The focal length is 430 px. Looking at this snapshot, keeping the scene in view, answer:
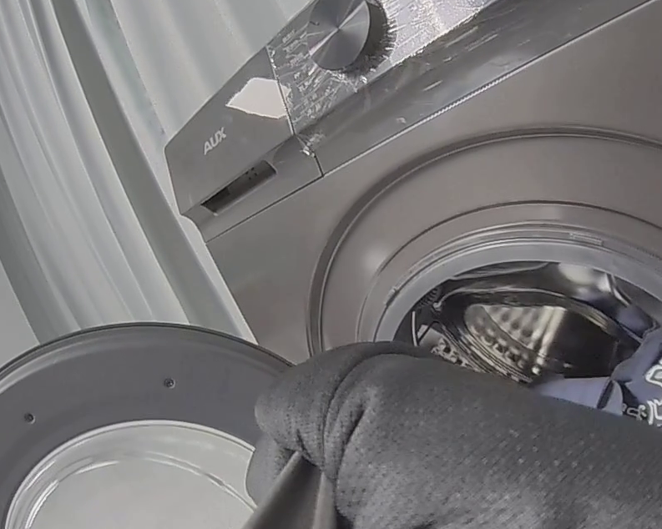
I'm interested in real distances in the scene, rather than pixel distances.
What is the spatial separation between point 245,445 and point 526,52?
402mm

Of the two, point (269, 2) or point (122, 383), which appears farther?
point (269, 2)

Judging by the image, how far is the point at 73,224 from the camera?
177.6 cm

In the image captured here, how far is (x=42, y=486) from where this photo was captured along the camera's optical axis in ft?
1.10

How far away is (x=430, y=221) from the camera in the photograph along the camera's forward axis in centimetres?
32.6

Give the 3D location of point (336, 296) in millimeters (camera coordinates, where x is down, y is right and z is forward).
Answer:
(31, 5, 421)

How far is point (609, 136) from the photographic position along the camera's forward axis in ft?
0.71

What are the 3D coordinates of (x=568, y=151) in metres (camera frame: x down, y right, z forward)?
(-0.067, 0.147, 0.239)

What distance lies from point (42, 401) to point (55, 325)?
115.36 inches

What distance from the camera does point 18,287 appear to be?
10.518 ft

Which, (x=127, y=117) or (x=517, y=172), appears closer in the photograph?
(x=517, y=172)

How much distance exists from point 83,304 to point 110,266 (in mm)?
615

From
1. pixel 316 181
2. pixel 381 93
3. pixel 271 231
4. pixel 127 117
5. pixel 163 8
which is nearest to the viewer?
pixel 381 93

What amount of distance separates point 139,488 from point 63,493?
0.07 m

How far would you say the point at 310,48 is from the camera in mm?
291

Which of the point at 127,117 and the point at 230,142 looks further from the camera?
the point at 127,117

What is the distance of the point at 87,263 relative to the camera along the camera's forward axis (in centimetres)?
182.3

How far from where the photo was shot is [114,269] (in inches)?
64.30

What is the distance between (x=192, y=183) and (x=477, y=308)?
1.596ft

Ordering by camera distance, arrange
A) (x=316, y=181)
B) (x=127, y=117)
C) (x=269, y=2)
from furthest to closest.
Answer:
(x=127, y=117) > (x=269, y=2) > (x=316, y=181)

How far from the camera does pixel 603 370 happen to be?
0.60m

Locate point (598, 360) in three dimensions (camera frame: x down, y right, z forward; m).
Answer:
(0.160, 0.413, 0.605)

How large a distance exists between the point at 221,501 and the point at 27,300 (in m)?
3.64
